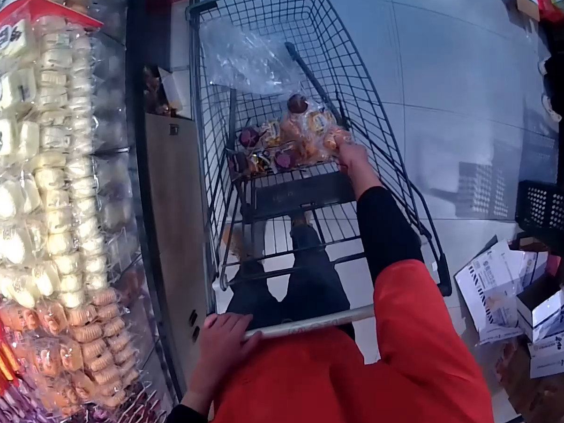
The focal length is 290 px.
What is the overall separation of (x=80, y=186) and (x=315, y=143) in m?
0.661

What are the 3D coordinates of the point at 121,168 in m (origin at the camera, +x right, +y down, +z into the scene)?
(-0.408, -0.119, 0.657)

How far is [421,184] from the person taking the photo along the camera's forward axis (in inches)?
56.83

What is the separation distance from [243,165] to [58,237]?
1.953ft

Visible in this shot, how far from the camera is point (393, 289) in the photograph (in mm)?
332

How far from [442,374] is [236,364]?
390 millimetres

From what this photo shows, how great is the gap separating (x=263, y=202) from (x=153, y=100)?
686mm

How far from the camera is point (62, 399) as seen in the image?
0.383 meters

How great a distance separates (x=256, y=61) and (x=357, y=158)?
0.505 metres

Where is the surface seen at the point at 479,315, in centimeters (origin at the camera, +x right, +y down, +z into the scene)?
(146.9, 70.8, 165.5)

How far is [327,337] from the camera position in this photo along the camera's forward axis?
0.522 metres

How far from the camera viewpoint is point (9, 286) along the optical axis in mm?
330

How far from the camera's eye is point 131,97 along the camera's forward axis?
660 mm

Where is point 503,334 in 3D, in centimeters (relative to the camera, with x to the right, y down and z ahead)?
(180.3, 90.4, 164.7)

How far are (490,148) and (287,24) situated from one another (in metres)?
1.373

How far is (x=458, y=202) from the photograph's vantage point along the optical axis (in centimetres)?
147.5

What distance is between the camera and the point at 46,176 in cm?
38.6

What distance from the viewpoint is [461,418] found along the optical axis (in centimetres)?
15.4
